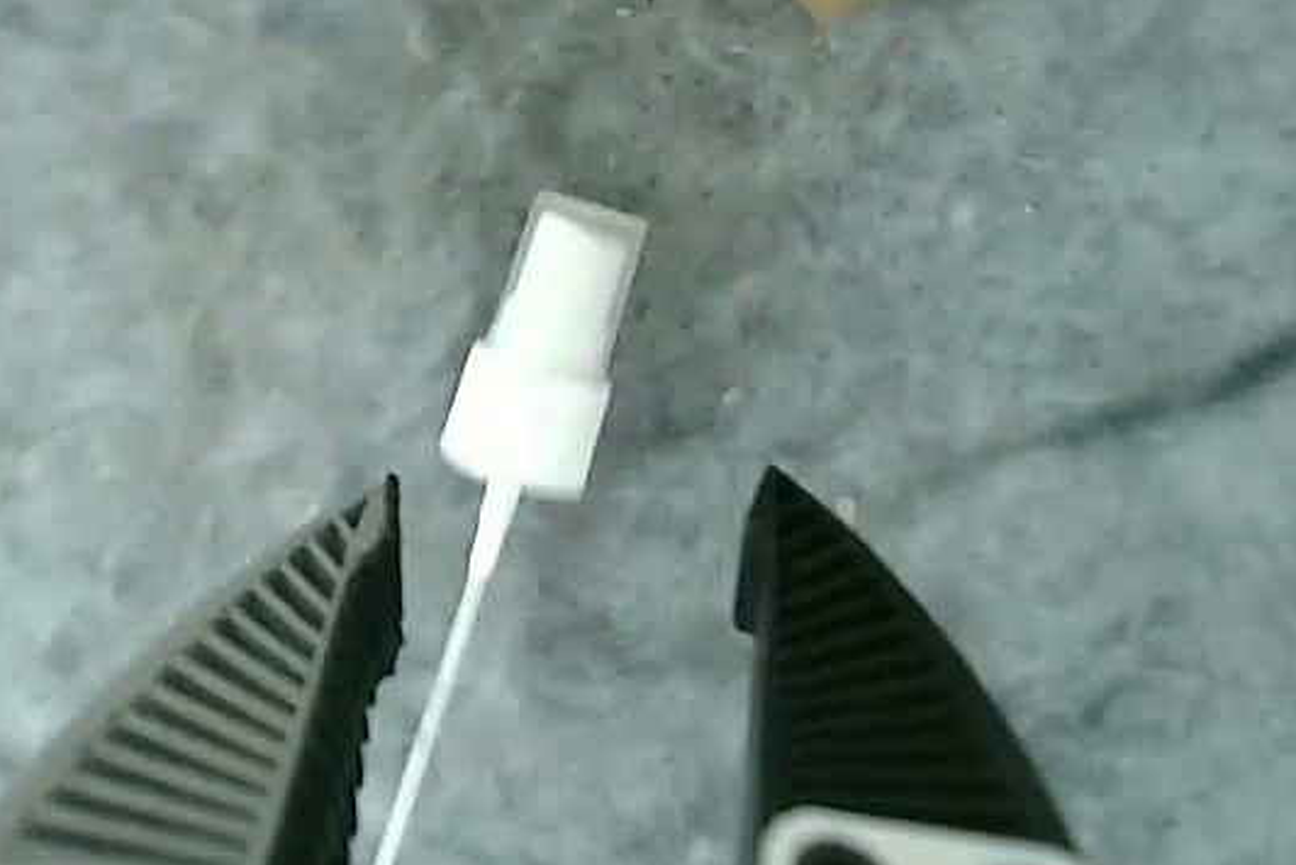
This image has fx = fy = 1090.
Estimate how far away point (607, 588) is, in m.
0.18
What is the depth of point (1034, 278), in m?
0.16
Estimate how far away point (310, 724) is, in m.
0.10
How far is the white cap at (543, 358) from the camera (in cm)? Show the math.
Physical span ~ 4.4 cm
Endpoints: (504, 488), (591, 203)
Apparent span = sqrt((591 - 504)**2 + (488 - 203)**2) = 298 px
Distance from the camera = focal length * physical span / apparent span = 1090 * 4.4 / 298 = 16.1 cm
